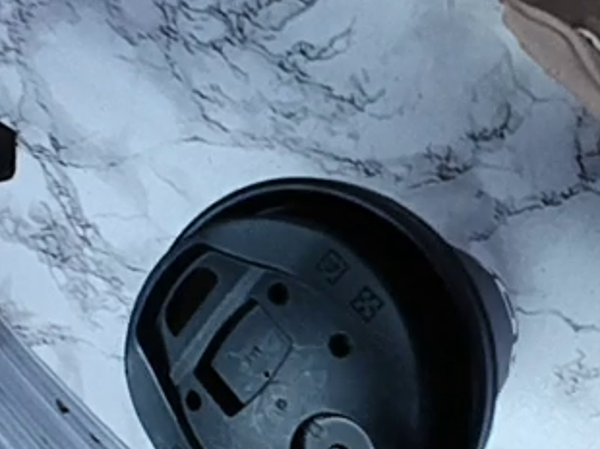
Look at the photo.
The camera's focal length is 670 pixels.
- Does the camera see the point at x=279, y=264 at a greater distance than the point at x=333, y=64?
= no
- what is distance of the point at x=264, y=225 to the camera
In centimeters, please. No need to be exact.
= 14
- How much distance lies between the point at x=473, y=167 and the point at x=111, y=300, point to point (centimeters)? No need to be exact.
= 19
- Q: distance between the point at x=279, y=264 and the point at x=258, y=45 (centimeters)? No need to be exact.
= 18
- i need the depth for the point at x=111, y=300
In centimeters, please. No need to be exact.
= 32
